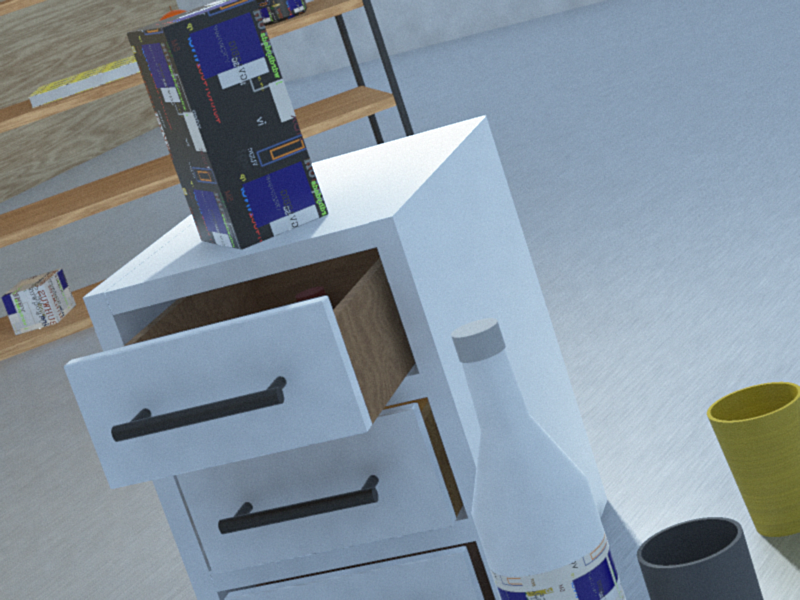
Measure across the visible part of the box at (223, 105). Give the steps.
True size ≈ 16.9 cm
Edges: (189, 11), (270, 237)
Apparent size = sqrt((270 - 189)^2 + (237 - 11)^2) = 240 px
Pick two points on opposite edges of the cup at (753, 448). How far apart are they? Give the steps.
True size ≈ 10.7 cm
Edges: (753, 386), (753, 521)
Apparent size = 521 - 386 = 135 px
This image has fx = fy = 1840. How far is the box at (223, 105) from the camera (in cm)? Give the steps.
Depth = focal length * true size / apparent size = 1840 * 16.9 / 240 = 129.6 cm
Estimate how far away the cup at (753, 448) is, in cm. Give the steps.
Depth = focal length * true size / apparent size = 1840 * 10.7 / 135 = 145.8 cm
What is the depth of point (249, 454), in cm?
121.3
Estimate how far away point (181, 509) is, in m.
1.363
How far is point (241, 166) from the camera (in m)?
1.302
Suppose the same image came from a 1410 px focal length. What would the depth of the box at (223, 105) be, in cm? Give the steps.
Depth = focal length * true size / apparent size = 1410 * 16.9 / 240 = 99.3 cm
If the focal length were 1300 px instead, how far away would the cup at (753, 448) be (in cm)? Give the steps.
Depth = focal length * true size / apparent size = 1300 * 10.7 / 135 = 103.0 cm
